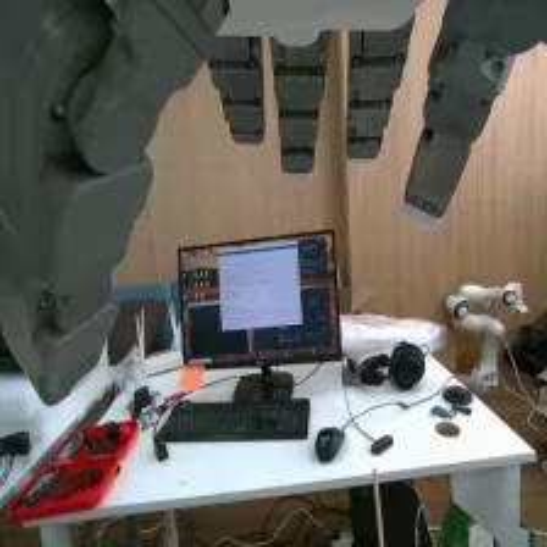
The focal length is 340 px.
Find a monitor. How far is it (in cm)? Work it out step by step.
Location: (269, 304)
Edge pixels: (181, 321), (337, 312)
Size in pixels = √((337 - 181)² + (321 - 312)²) = 156 px
Actual size ≈ 52.3 cm
Distance = focal length · actual size / size in pixels = 340 · 52.3 / 156 = 114.0 cm
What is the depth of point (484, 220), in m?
2.65
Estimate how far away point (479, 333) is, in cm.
246.5
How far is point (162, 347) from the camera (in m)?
2.40
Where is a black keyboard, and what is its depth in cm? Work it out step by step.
Location: (286, 421)
Edge pixels: (166, 424), (308, 418)
Size in pixels = √((308 - 166)² + (424 - 418)²) = 142 px
Actual size ≈ 42.0 cm
Distance = focal length · actual size / size in pixels = 340 · 42.0 / 142 = 100.6 cm
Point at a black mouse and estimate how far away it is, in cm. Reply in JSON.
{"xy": [328, 440], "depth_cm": 81.6}
